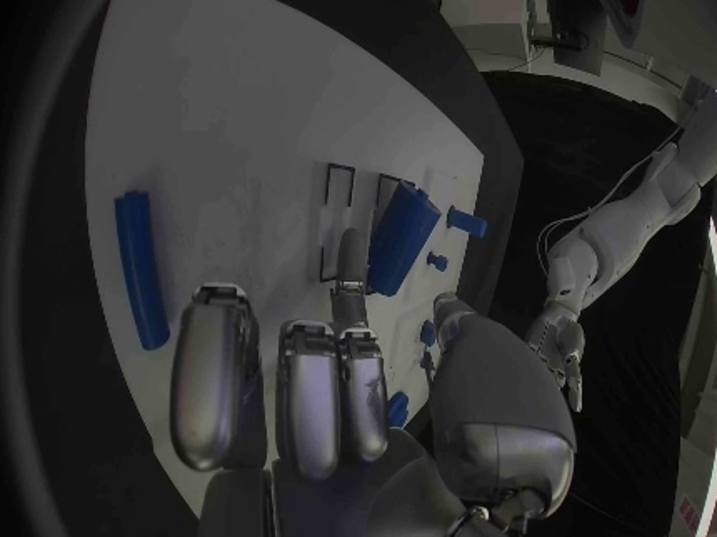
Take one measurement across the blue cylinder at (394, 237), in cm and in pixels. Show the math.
Real size ≈ 3.2 cm
Endpoints: (375, 228), (419, 251)
Size in pixels = √((419 − 375)² + (251 − 228)²) = 50 px
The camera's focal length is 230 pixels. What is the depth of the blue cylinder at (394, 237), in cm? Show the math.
Distance = focal length × real size / size in pixels = 230 × 3.2 / 50 = 14.7 cm
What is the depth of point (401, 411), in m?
0.296
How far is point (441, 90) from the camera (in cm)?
18.4
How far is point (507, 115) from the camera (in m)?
1.067
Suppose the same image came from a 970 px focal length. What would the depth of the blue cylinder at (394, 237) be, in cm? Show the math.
Distance = focal length × real size / size in pixels = 970 × 3.2 / 50 = 62.1 cm
